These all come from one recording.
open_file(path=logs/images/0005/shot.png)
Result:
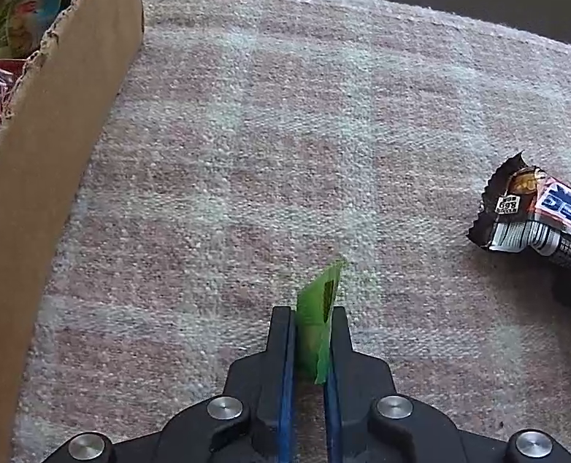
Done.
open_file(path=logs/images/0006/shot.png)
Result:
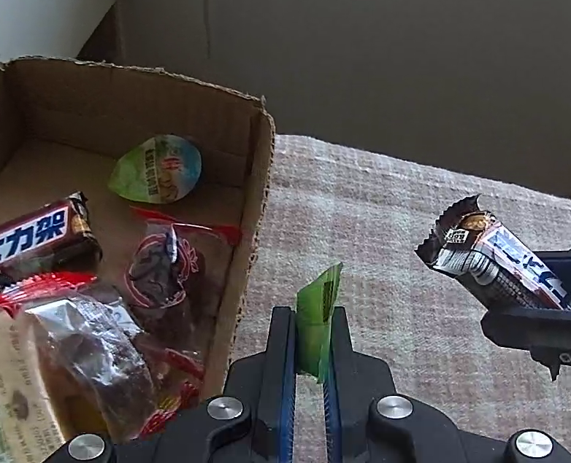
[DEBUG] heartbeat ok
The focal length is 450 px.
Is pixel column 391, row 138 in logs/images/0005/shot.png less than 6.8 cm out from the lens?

Nope

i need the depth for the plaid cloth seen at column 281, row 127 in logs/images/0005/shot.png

15.7 cm

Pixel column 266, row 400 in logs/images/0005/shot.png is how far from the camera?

8.4 cm

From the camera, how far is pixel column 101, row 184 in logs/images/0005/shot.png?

14.3 cm

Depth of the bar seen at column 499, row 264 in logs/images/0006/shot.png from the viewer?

15.3 cm

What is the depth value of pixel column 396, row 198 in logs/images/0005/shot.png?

15.0 cm

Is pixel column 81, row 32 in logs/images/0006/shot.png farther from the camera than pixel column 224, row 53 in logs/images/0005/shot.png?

Yep

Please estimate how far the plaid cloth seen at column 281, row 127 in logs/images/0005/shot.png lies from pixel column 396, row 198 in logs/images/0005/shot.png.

4.7 cm

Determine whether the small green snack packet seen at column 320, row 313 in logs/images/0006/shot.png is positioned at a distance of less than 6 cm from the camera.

Nope

